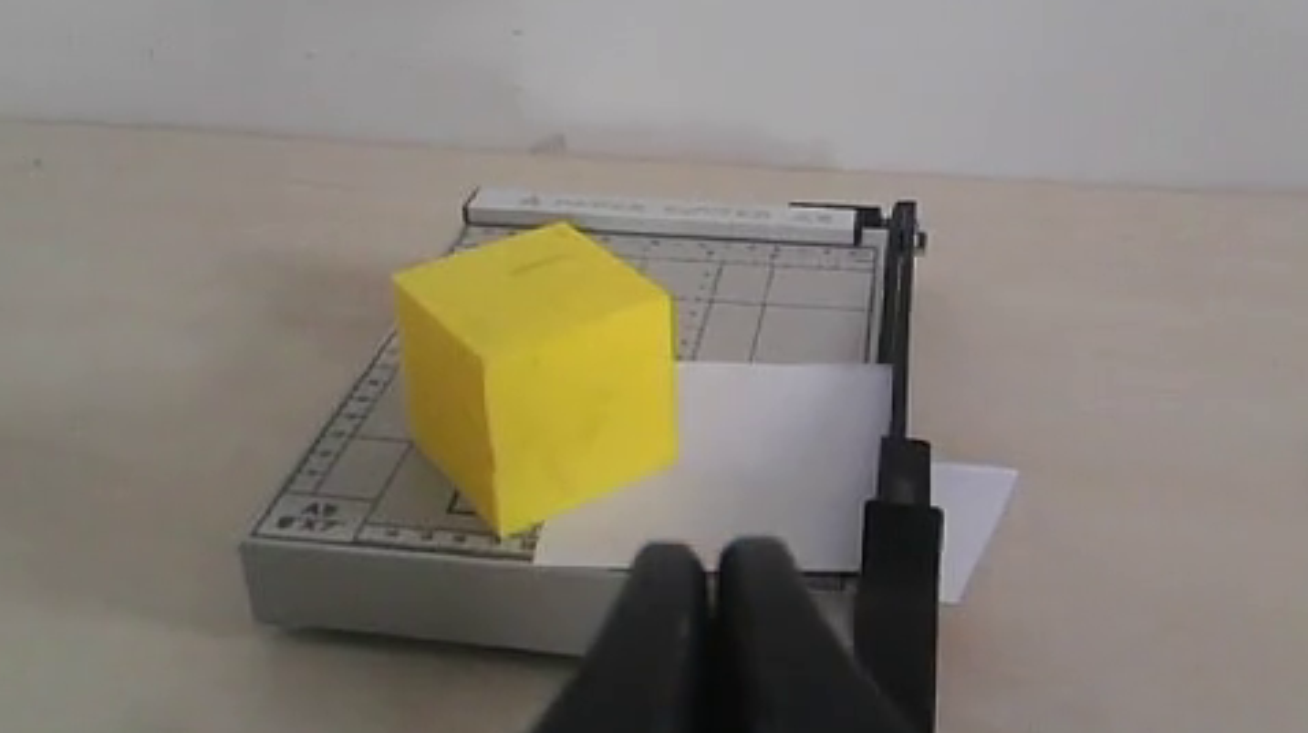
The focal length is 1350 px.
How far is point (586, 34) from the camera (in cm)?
69.6
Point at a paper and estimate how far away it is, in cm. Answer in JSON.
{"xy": [781, 441], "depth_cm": 42.8}
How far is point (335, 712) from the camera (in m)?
0.38
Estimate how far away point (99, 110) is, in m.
0.78
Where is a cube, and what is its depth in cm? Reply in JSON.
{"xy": [537, 345], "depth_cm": 36.8}
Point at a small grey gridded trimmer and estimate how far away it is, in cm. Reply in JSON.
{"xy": [368, 540], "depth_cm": 39.1}
